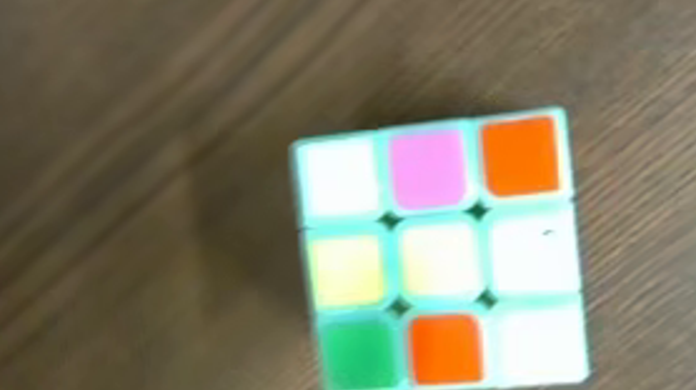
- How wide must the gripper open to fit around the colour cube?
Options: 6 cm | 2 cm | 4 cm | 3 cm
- 6 cm
